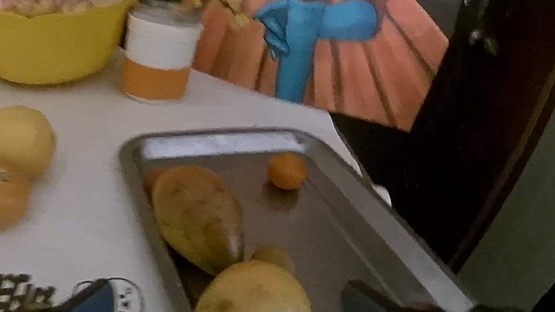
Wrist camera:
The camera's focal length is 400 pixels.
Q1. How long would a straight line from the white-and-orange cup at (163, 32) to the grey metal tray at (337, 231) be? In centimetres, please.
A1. Close to 25.9cm.

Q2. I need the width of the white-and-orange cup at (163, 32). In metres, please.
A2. 0.075m or so.

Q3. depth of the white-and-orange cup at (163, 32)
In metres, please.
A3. Maybe 0.388m.

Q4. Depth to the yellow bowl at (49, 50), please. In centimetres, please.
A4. That's 35.7cm.

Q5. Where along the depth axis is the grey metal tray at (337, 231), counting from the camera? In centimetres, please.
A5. Approximately 31.0cm.

